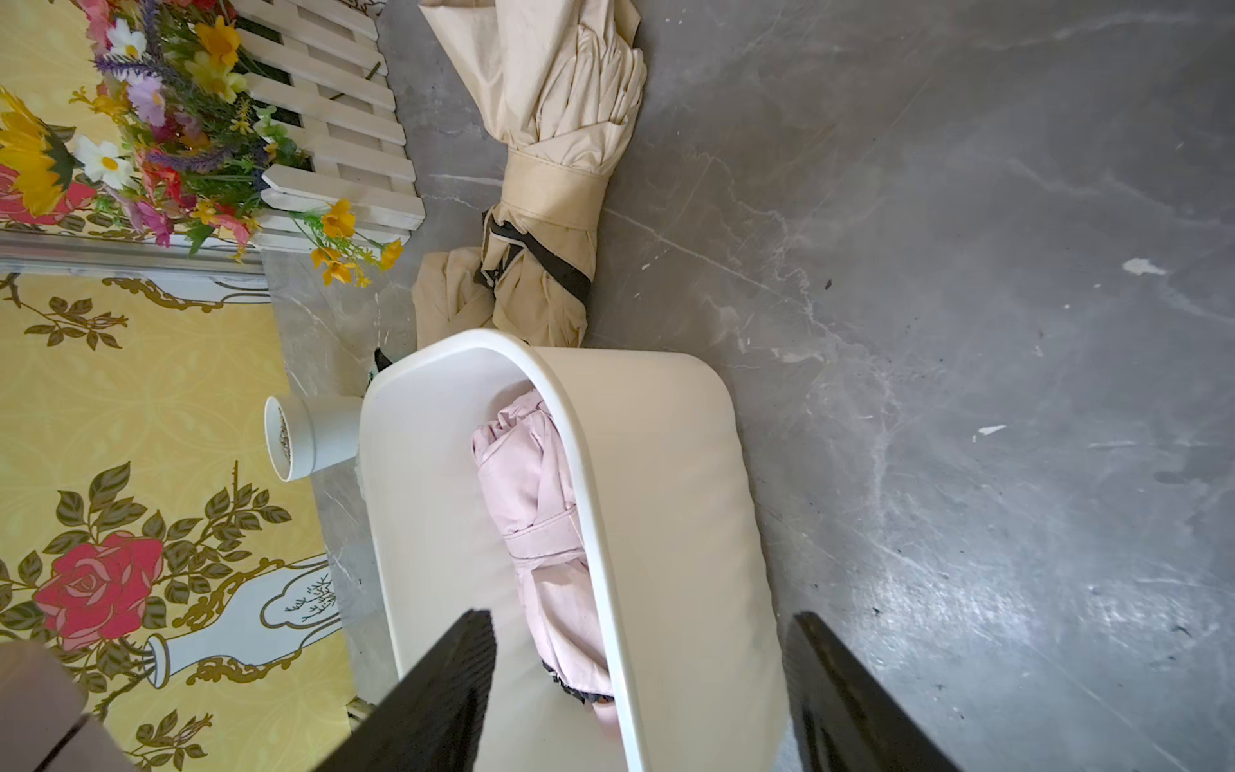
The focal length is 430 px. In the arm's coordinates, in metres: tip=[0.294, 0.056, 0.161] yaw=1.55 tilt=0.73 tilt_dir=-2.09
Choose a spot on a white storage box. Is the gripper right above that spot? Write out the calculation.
White storage box: at (640, 408)
Going straight down, the gripper lands at: (829, 461)
Error right in the picture ≈ -0.045 m
Error up in the picture ≈ 0.033 m
Picture right, in the arm's axes = (cos(yaw), sin(yaw)) = (cos(1.55), sin(1.55)) = (0.021, 1.000)
Picture up, in the arm's axes = (-sin(yaw), cos(yaw)) = (-1.000, 0.021)
Move = error right · picture right + error up · picture up = -0.045 · (0.021, 1.000) + 0.033 · (-1.000, 0.021) = (-0.034, -0.044) m
New position = tip + move = (0.294, 0.056) + (-0.034, -0.044) = (0.260, 0.012) m
Distance to move = √((-0.034)² + (-0.044)²) = 0.056 m
Lined up (within 0.02 m)? 0.056 ≥ 0.02, so no
